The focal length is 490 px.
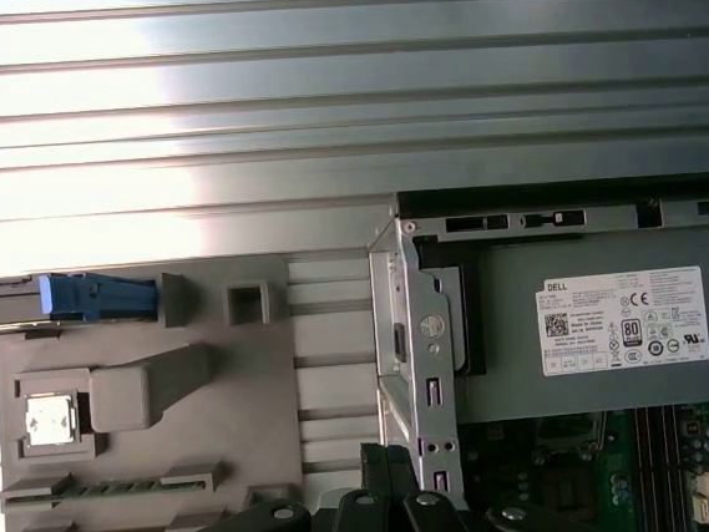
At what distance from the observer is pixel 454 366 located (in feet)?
0.669

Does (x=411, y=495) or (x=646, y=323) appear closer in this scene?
(x=411, y=495)

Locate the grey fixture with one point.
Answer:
(201,396)

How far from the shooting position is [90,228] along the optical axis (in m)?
0.372

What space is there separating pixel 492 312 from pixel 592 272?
0.162ft

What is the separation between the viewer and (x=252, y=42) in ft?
1.265

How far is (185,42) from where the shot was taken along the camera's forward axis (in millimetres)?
384

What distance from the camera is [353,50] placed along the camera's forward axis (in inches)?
15.29

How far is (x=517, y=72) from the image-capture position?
0.392 metres

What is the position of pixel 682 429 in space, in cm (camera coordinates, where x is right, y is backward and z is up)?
(24.0, -35.6, -12.0)

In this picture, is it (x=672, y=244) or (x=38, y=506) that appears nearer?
(x=672, y=244)

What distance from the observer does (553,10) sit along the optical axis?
1.301 ft

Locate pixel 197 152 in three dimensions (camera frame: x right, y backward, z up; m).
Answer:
(-0.121, -0.379, 0.087)

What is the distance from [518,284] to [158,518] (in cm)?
31.0

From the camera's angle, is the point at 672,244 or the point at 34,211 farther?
the point at 34,211

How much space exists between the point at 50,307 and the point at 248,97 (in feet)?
0.775

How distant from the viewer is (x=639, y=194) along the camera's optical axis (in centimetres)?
21.4

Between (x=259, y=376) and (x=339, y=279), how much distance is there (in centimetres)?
9.4
